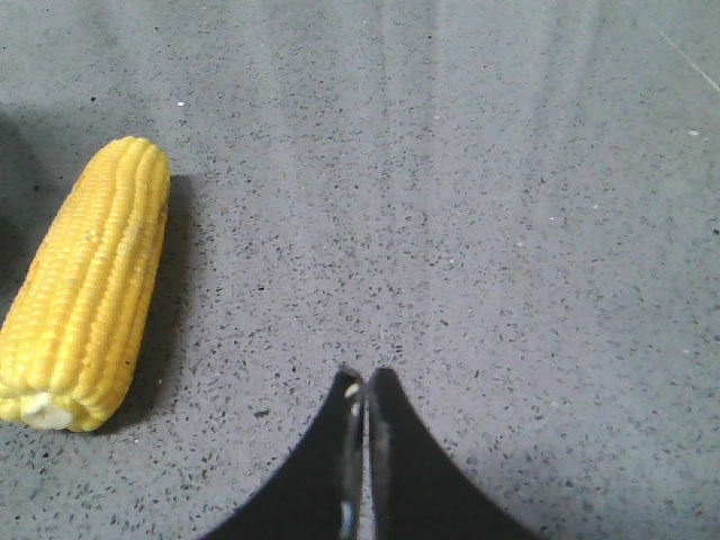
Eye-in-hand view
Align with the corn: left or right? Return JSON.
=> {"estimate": "left"}
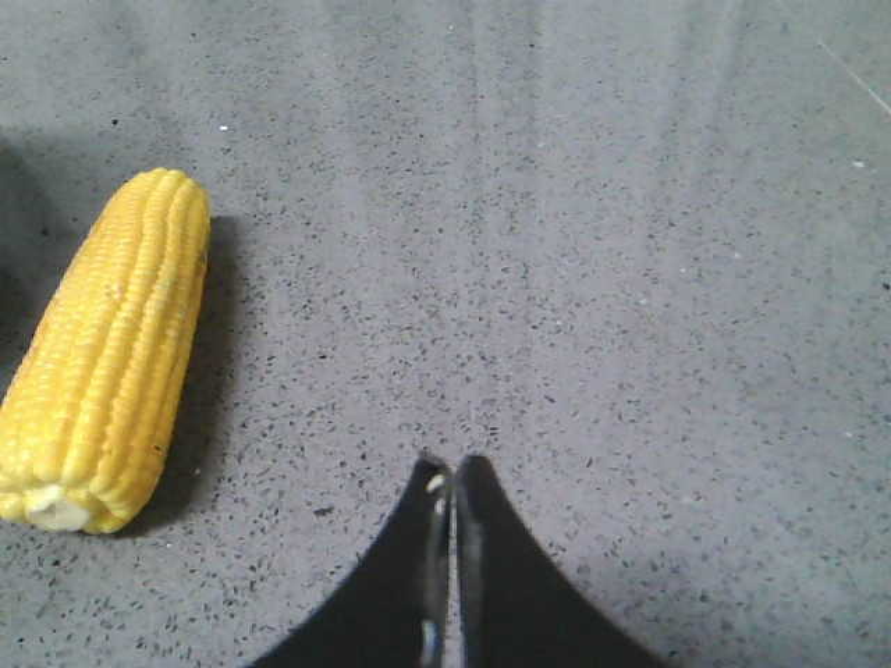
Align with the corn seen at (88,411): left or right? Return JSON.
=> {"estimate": "left"}
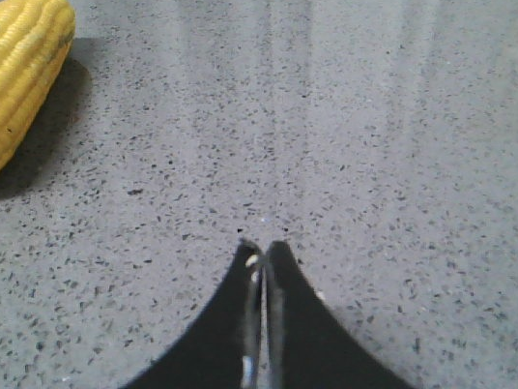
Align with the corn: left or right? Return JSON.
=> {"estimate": "left"}
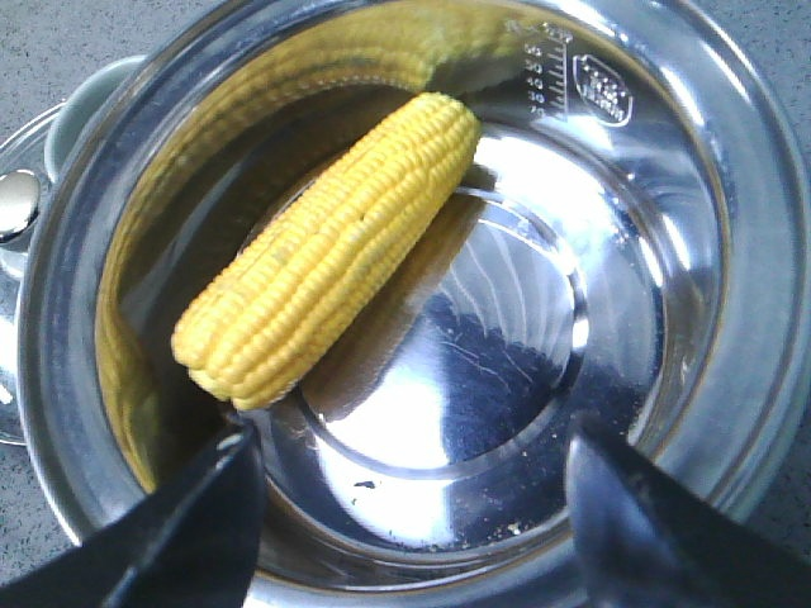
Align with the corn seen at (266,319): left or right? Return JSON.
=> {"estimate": "left"}
